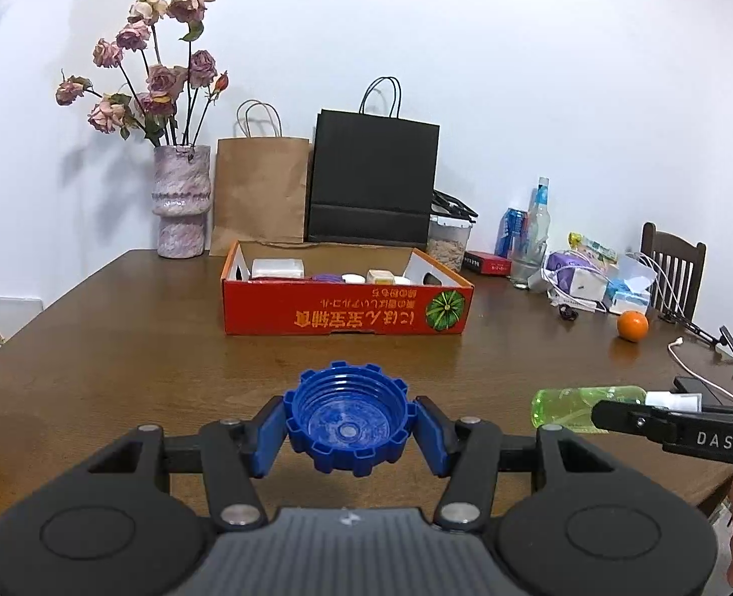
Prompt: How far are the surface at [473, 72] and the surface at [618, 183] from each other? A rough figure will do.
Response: That's roughly 59 cm.

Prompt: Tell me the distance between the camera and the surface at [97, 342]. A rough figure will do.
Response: About 37 cm from the camera.

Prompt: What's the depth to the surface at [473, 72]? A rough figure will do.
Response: That's 80 cm.

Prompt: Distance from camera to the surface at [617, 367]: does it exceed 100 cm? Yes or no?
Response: no

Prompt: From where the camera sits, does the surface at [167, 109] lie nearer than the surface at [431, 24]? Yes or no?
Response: yes

